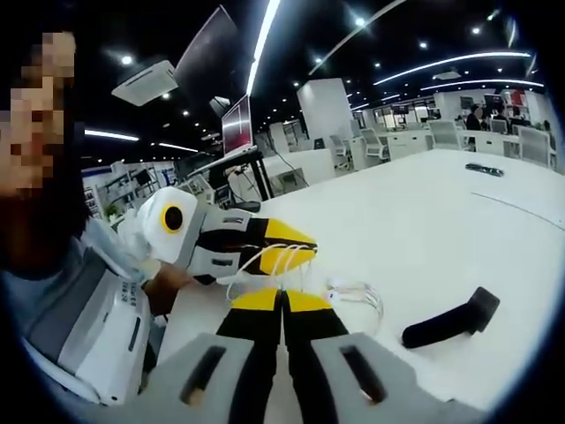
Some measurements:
> Tell me the distance from the camera to pixel (170, 332).
6.3 inches
> Find the depth of pixel (244, 119).
29.7 inches
> Checking: how far is pixel (169, 82) from my camera right now?
75.4 inches
> Please report the distance between the lens and pixel (156, 203).
5.7 inches
> Pixel (202, 275) or pixel (332, 125), which one's closer?
Pixel (202, 275)
> the depth at pixel (200, 157)?
211.1 inches
> Any idea how far pixel (200, 157) is from pixel (156, 203)?
236.0 inches
> Could you work out the distance between pixel (169, 82) and pixel (202, 275)?
121.4 inches
